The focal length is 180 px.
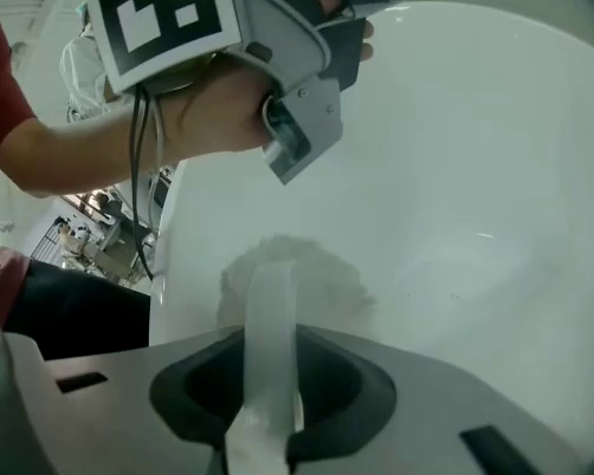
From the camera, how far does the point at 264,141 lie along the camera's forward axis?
11.9 centimetres

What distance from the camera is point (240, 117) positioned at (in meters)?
0.10

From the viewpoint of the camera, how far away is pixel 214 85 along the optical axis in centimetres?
8.4

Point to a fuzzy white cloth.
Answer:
(324,277)

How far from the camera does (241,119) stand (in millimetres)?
101

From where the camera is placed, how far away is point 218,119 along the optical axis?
0.319 ft

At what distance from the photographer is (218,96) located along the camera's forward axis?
0.09 m

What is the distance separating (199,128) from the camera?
3.86 inches

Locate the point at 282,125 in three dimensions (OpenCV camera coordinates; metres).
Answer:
(-0.009, -0.074, 0.106)

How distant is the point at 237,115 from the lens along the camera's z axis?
9.8 cm

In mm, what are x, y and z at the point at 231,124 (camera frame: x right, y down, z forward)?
(-43, -75, 102)
